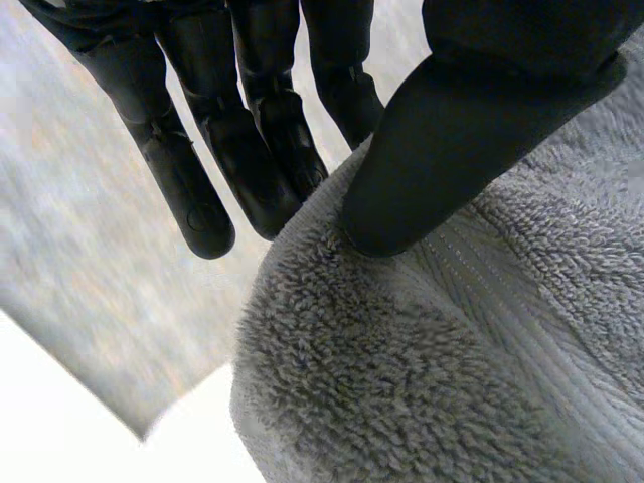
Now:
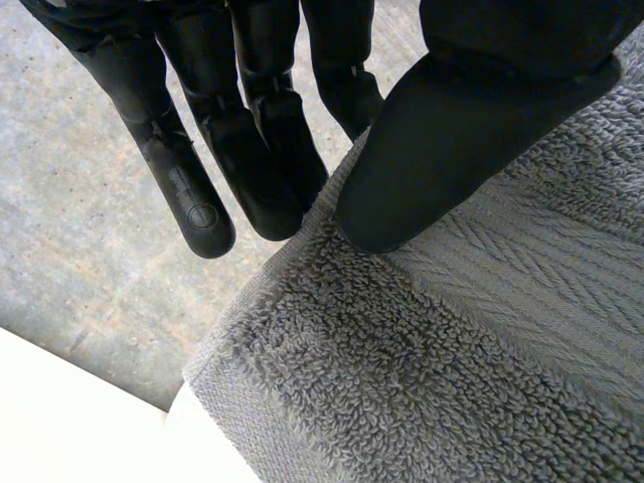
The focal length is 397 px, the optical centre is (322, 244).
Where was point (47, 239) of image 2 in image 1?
[97, 280]
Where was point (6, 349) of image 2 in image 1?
[40, 365]
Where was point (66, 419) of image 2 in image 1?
[76, 438]
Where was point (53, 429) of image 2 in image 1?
[68, 445]
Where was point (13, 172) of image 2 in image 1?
[91, 223]
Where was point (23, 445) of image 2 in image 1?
[48, 456]
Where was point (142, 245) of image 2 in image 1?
[171, 301]
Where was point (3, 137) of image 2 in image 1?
[94, 196]
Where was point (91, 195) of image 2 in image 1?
[144, 254]
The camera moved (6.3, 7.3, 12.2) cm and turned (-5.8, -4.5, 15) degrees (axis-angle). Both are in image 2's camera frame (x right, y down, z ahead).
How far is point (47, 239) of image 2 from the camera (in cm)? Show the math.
Same point in image 1: (97, 280)
Lens distortion: small
With the camera's turn undone = (97, 280) rotated by (5.8, 4.5, -15) degrees = (149, 290)
Disparity in x = 149 - 47 = 102 px
Pixels from centre = 149 - 322 = -173 px
Depth = (focal length * move right - pixels from centre * move ahead) / disparity = (397 * 6.3 - (-173) * 12.2) / 102 = (2501.1 - (-2110.6)) / 102 = 4611.7 / 102 = 45.2 cm
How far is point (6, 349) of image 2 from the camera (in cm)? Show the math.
Same point in image 1: (40, 365)
Lens distortion: small
With the camera's turn undone = (40, 365) rotated by (5.8, 4.5, -15) degrees = (124, 377)
Disparity in x = 124 - 6 = 118 px
Pixels from centre = 124 - 322 = -198 px
Depth = (focal length * move right - pixels from centre * move ahead) / disparity = (397 * 6.3 - (-198) * 12.2) / 118 = (2501.1 - (-2415.6)) / 118 = 4916.7 / 118 = 41.7 cm
